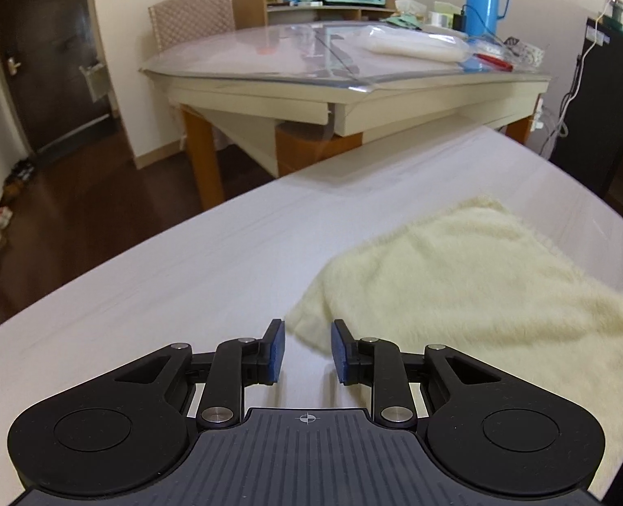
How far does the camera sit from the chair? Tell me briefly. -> Depth: 42.1 inches.
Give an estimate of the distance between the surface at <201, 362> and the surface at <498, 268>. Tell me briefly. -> I'd say 9.2 inches.
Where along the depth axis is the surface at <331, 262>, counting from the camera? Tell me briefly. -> It's about 9.2 inches away.
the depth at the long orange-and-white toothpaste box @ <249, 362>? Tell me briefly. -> I don't see any long orange-and-white toothpaste box in this image.
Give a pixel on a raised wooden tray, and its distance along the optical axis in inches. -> This photo doesn't show any raised wooden tray.
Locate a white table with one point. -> <184, 277>
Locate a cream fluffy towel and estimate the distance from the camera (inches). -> <469, 289>, 8.2 inches
